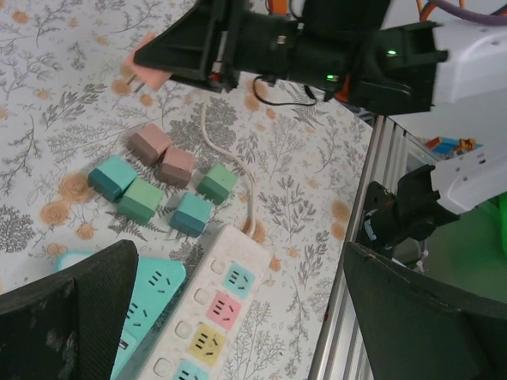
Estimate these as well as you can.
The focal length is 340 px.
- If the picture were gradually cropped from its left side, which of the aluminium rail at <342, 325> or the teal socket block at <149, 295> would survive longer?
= the aluminium rail
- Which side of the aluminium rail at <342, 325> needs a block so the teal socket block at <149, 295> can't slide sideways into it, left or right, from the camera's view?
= left
